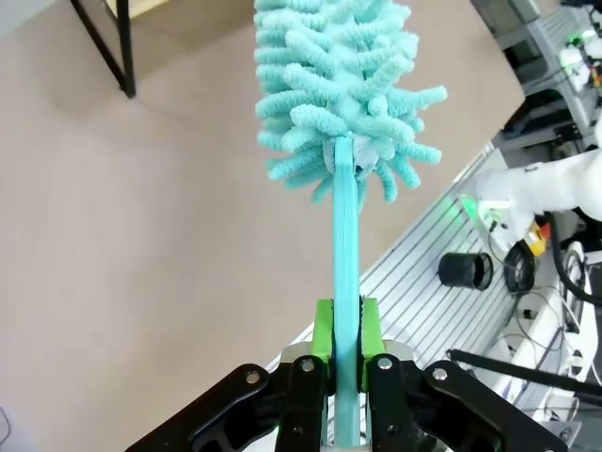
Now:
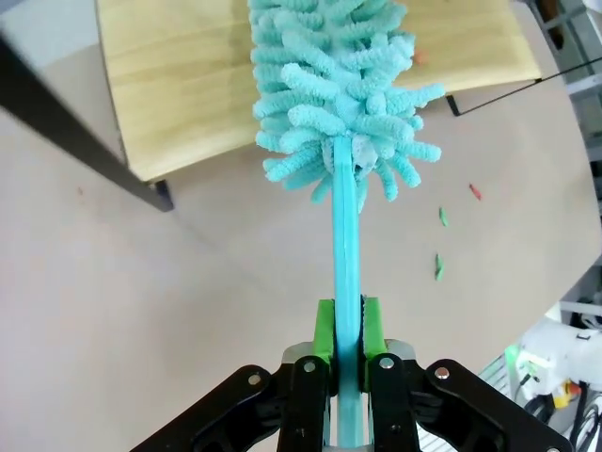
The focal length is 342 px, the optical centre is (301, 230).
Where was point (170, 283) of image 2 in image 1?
[146, 151]
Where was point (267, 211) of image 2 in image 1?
[213, 80]
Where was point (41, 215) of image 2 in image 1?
[28, 130]
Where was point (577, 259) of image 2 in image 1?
[500, 103]
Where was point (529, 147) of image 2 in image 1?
[423, 15]
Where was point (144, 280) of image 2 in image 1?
[123, 153]
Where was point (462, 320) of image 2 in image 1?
hidden
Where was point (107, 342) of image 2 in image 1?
[99, 219]
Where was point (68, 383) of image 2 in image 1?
[68, 277]
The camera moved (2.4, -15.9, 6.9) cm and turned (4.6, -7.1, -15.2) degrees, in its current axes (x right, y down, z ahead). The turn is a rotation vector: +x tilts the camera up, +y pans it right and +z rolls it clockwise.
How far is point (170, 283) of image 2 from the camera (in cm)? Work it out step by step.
Same point in image 1: (146, 151)
Lens distortion: too large to triangulate
Estimated depth ≈ 33.3 cm
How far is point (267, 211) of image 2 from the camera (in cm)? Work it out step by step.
Same point in image 1: (213, 80)
Lens distortion: too large to triangulate
Estimated depth ≈ 36.2 cm
